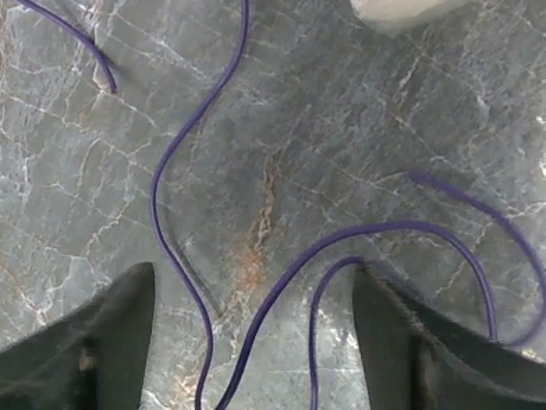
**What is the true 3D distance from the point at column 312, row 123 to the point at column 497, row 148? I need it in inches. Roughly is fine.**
2 inches

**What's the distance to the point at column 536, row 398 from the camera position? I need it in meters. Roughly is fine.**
0.06 meters

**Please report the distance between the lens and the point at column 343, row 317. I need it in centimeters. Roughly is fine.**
16 centimeters

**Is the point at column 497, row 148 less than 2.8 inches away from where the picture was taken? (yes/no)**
no

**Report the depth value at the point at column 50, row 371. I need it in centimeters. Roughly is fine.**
8 centimeters

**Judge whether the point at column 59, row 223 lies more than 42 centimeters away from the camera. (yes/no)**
no

